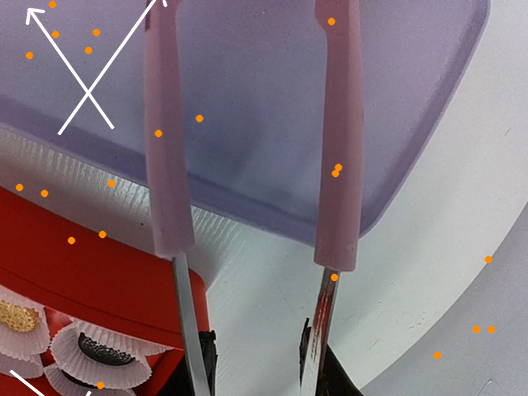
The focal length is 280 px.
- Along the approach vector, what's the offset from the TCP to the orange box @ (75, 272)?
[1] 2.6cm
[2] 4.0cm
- 1
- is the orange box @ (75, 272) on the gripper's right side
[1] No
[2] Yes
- 1
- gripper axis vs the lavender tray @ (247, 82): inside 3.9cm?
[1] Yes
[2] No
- 2
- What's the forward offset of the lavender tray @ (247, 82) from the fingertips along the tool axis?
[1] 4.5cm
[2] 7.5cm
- 2
